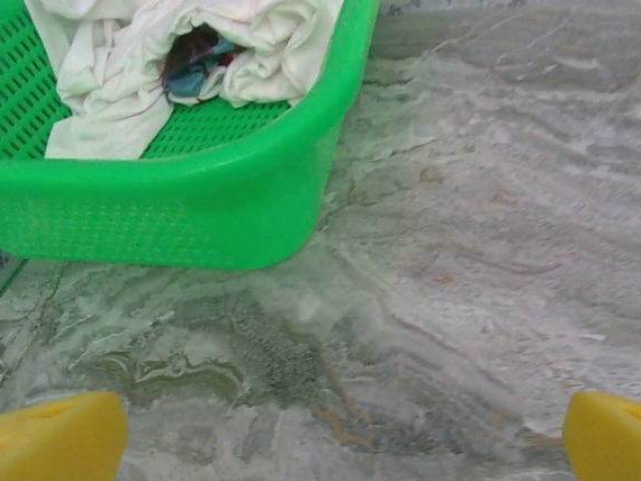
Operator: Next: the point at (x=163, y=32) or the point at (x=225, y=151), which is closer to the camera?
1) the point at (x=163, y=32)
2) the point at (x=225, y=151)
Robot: 2) the point at (x=225, y=151)
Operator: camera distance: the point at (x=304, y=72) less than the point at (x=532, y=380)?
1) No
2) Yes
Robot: 1) No
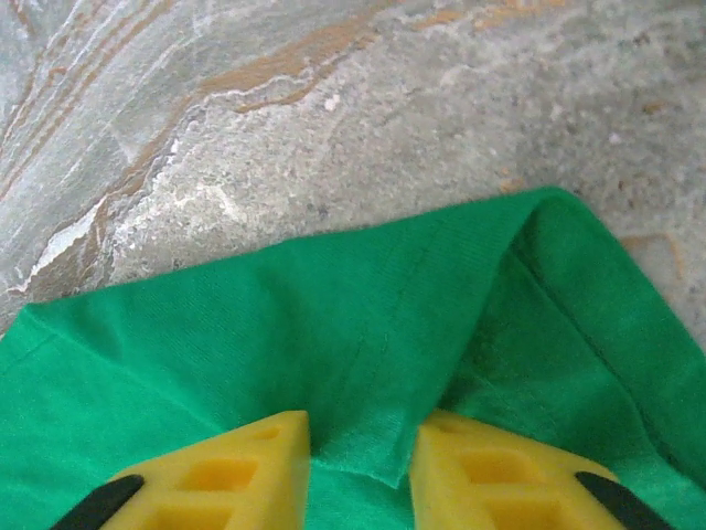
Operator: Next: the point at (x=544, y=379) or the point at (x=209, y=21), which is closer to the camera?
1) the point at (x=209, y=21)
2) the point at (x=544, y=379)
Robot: 2) the point at (x=544, y=379)
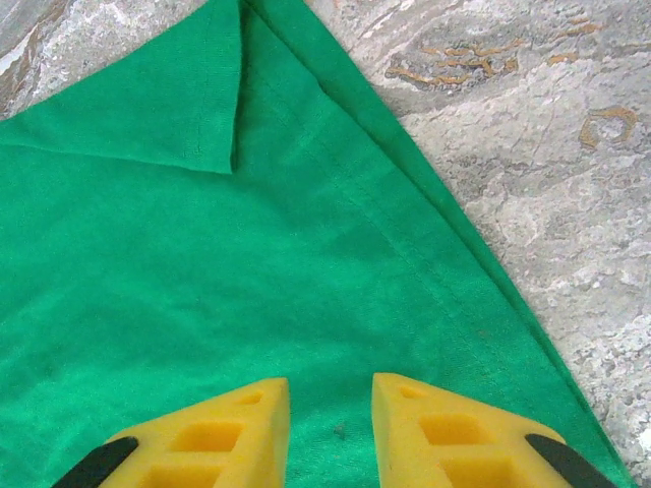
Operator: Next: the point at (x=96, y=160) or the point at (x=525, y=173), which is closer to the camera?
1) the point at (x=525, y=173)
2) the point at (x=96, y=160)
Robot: 1) the point at (x=525, y=173)
